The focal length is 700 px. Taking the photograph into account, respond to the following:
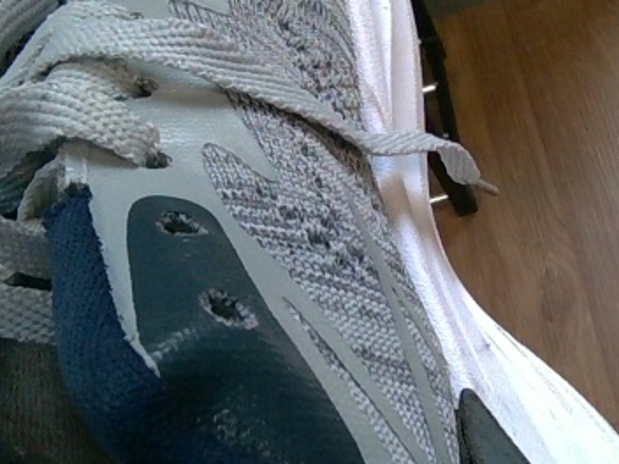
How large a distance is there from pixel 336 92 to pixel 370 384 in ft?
0.210

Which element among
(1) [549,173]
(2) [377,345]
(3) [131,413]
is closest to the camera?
(3) [131,413]

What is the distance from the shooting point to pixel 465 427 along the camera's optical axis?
0.082 metres

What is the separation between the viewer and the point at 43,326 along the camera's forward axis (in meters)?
0.089

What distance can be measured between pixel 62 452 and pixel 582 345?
0.545 m

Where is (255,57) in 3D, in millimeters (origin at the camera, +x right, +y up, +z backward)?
(-8, 26, -106)

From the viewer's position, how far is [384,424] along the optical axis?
0.073 meters

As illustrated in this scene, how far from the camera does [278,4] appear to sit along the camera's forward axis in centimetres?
12.7

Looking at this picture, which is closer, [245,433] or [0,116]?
[245,433]

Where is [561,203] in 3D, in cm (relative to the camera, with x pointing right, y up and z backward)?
(23.1, 2.7, -62.2)

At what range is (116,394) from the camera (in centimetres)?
6.1

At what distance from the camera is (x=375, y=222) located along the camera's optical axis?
4.09 inches

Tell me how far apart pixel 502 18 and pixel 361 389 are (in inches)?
28.84

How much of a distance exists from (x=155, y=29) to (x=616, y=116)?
2.030ft

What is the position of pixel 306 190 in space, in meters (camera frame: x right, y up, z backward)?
(0.000, 0.005, -0.092)

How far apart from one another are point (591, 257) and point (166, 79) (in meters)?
0.565

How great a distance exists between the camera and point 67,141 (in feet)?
0.271

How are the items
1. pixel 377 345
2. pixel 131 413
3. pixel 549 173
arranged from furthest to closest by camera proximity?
pixel 549 173 > pixel 377 345 > pixel 131 413

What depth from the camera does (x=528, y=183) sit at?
64.2 cm

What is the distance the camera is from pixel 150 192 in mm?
78

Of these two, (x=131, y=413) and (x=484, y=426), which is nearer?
(x=131, y=413)

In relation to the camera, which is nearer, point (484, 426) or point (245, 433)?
point (245, 433)

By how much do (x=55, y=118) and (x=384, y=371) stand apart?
4.7 centimetres
